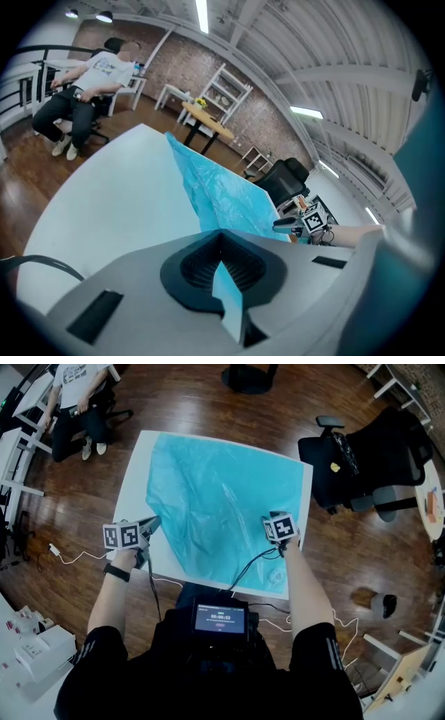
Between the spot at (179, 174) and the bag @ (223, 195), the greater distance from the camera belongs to the bag @ (223, 195).
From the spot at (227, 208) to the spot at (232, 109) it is 10.2 ft.
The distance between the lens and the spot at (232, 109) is 8.9 ft.
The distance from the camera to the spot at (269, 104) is 10.3 ft.
